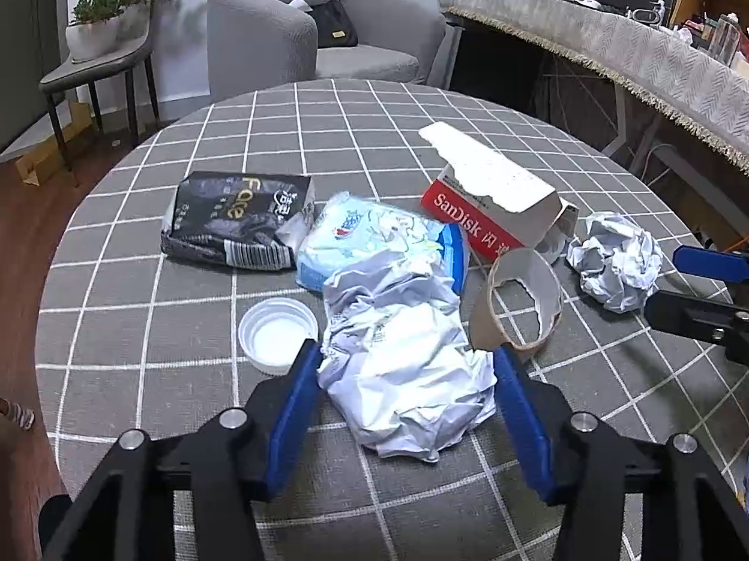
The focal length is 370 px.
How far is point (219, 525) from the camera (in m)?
0.044
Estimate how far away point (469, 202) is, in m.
0.205
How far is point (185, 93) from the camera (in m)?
1.313
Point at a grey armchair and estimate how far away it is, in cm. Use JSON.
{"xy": [261, 42], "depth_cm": 74.0}
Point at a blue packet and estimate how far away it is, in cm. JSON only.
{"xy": [354, 229], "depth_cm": 16.4}
